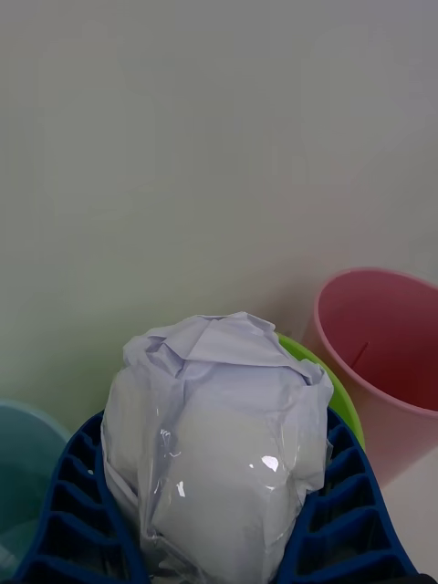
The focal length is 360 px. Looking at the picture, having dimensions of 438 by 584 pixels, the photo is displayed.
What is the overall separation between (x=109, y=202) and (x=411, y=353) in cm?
35.7

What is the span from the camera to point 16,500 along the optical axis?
11.73 inches

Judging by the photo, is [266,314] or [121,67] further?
[266,314]

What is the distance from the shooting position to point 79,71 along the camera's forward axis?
0.200 m

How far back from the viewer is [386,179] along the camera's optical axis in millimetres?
400

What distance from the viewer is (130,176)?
0.834 feet

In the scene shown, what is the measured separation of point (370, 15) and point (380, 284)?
9.26 inches

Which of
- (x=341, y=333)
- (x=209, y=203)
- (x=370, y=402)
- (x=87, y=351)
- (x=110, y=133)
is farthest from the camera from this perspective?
(x=341, y=333)

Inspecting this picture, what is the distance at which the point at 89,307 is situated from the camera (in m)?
0.309

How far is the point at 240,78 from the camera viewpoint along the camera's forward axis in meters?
0.248

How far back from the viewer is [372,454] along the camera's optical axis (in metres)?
0.316

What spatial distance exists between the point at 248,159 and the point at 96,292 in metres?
0.169

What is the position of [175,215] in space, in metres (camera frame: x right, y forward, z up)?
(-0.034, 0.294, 0.064)

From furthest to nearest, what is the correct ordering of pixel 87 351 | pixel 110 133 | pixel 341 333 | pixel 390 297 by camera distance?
pixel 341 333 → pixel 390 297 → pixel 87 351 → pixel 110 133

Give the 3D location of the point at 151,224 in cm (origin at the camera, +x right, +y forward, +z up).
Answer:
(-5.3, 28.8, 5.6)

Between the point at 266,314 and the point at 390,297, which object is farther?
the point at 266,314

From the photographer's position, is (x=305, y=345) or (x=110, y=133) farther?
(x=305, y=345)

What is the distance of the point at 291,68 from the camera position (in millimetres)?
261

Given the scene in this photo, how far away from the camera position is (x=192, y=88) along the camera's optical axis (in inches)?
9.29

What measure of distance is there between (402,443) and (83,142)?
0.329 meters

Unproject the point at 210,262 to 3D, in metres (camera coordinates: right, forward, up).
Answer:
(-0.007, 0.349, 0.031)

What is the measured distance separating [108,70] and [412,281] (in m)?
0.331

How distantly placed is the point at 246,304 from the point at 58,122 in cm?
27.2
